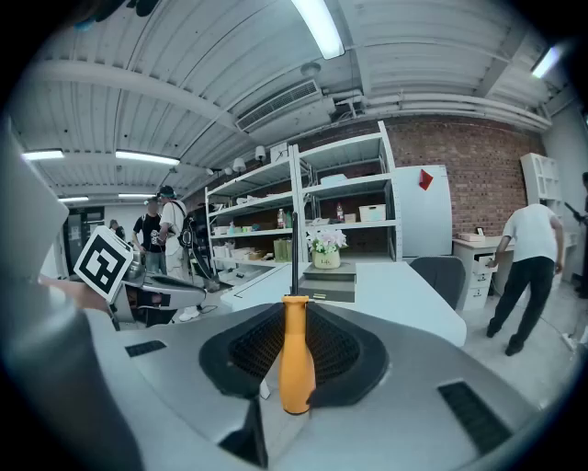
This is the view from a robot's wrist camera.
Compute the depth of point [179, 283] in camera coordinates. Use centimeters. Somewhere near 20.1 centimeters.
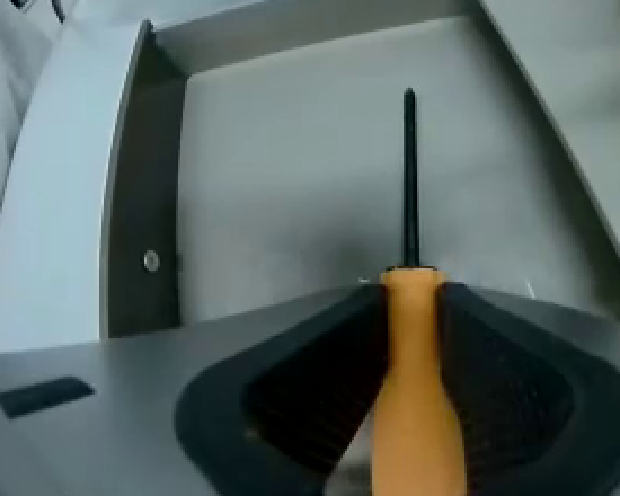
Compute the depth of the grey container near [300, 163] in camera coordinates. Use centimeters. Somewhere near 13.8 centimeters.
